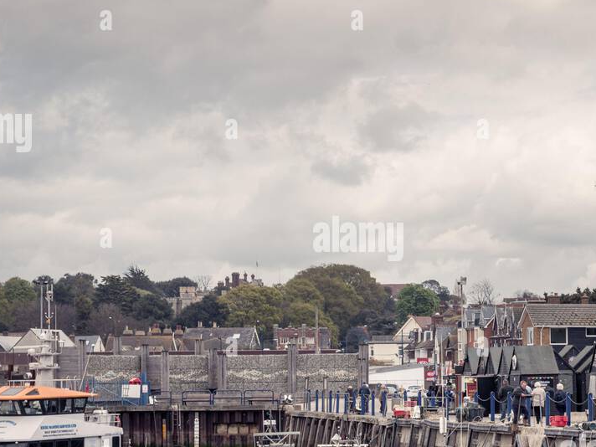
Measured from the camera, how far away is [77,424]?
61340mm

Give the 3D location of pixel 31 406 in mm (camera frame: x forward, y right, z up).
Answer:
(60543, -12738, -8757)

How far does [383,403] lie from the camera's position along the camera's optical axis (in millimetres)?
62038

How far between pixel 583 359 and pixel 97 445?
24.1 metres

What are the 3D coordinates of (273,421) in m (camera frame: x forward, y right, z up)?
(74.59, -1.47, -11.77)

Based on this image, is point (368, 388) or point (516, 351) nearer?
point (516, 351)

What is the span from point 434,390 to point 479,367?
7.97m

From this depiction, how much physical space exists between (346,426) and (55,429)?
573 inches

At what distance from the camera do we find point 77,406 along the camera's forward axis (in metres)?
65.5

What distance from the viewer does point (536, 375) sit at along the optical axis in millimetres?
54758

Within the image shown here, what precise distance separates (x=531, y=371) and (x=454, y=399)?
9.84 meters

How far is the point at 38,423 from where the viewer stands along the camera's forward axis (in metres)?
59.7

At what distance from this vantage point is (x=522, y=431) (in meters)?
38.5

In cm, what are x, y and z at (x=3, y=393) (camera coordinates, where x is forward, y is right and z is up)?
(6032, -1398, -812)

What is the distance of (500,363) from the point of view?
5773 cm

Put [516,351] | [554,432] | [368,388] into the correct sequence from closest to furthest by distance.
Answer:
[554,432], [516,351], [368,388]

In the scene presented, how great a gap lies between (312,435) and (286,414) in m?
8.35

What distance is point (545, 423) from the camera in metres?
39.0

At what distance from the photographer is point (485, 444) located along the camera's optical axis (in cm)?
4249

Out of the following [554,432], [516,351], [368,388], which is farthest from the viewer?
[368,388]

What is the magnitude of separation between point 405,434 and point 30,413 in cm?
1886
